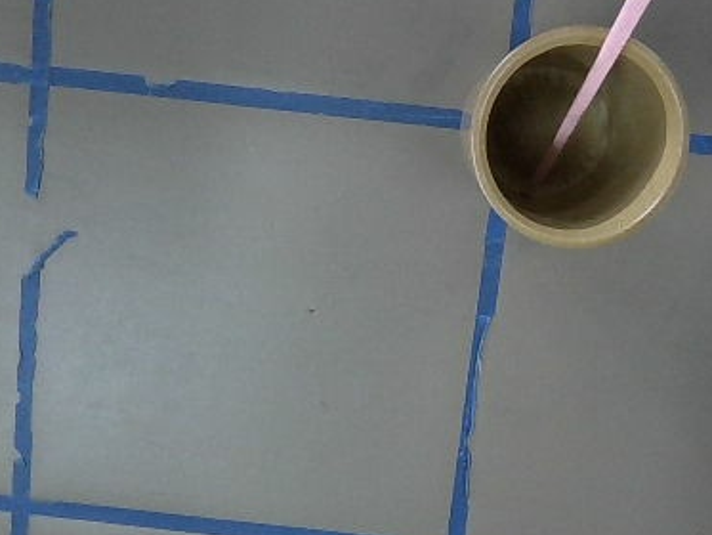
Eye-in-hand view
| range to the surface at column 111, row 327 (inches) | 19.4 |
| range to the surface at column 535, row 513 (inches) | 19.2 |
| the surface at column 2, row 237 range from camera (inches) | 19.2 |
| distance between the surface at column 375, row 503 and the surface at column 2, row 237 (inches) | 9.8 |
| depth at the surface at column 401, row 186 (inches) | 18.2 |
